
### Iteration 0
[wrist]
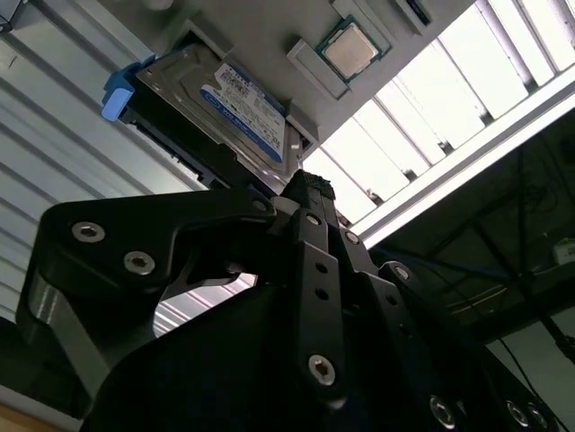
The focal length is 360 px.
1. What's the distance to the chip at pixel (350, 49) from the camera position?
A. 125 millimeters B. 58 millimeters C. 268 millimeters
C
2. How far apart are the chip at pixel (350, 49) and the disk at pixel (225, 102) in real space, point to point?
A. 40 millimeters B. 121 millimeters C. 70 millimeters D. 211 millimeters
B
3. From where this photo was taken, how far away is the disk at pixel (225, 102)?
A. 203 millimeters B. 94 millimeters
A

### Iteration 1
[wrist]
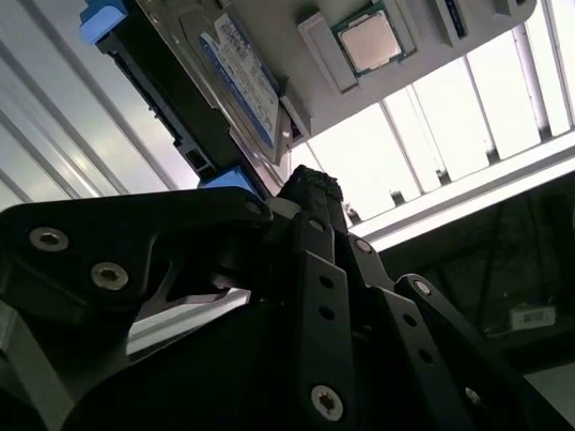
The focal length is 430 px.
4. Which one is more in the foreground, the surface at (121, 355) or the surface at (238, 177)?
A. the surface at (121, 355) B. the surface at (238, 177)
A
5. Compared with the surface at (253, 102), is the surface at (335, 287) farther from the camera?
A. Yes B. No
B
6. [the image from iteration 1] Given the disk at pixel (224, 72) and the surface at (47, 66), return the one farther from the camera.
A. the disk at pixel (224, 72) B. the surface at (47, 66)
B

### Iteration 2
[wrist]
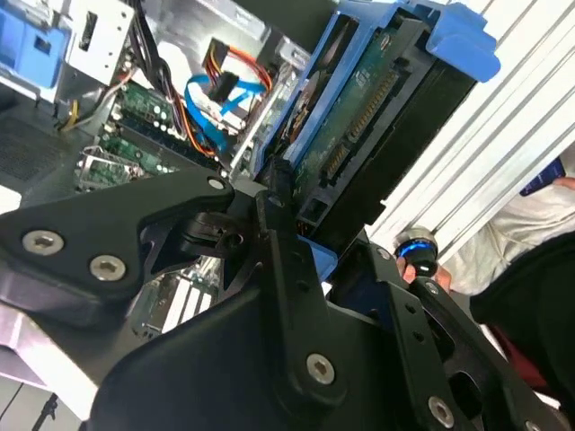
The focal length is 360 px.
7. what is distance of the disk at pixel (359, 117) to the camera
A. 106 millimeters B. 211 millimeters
A
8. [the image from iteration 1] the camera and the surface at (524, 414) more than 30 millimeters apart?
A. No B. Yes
B
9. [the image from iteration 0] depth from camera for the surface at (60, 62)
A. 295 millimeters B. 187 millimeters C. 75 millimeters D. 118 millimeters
A
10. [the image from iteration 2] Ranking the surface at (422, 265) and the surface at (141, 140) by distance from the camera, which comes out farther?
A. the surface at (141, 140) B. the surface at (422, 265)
B
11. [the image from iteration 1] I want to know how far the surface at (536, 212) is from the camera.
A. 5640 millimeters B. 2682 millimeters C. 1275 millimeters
C
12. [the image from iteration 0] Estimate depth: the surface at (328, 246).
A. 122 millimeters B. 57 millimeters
A
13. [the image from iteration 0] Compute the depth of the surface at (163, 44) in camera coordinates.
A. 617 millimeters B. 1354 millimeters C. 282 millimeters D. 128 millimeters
C
